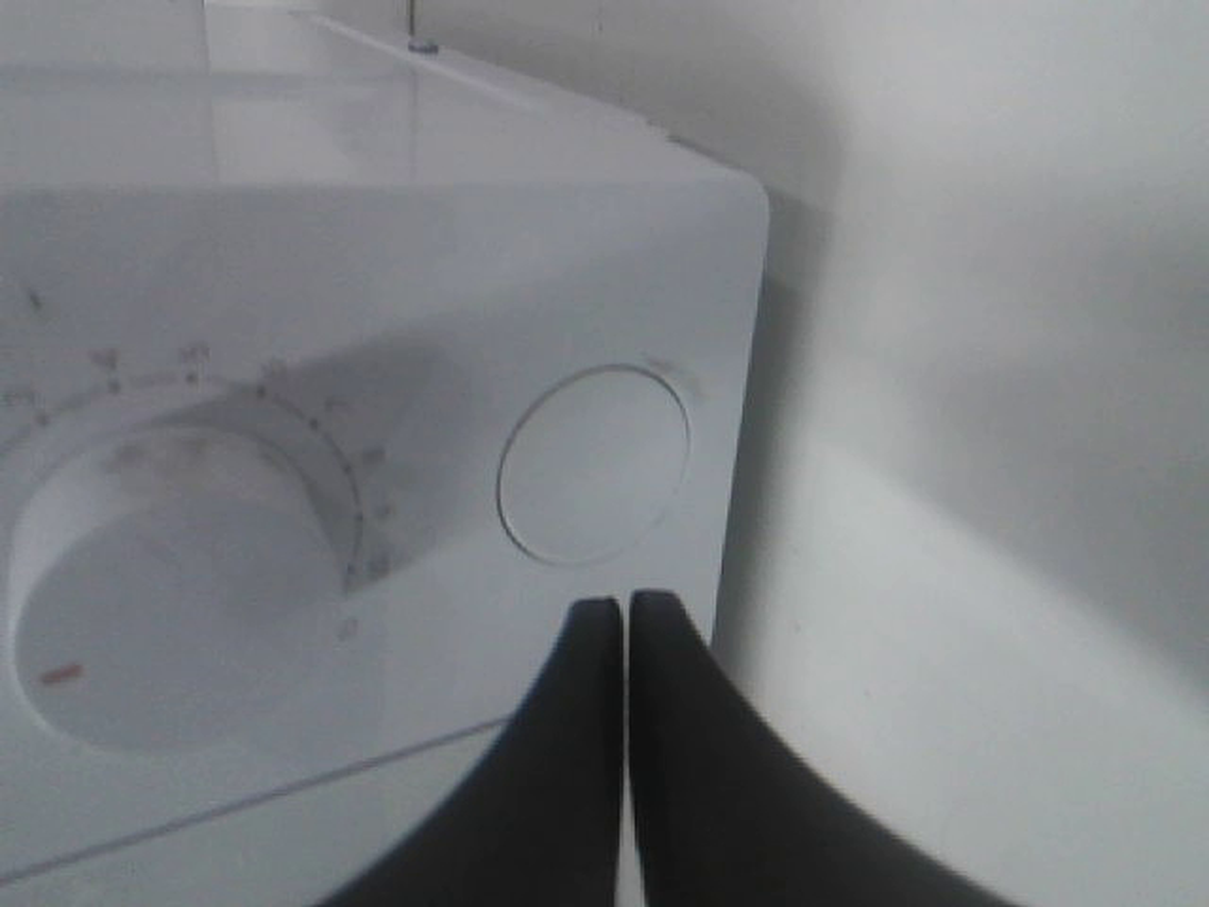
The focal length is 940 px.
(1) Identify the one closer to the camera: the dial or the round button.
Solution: the dial
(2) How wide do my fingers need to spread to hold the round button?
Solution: 36 mm
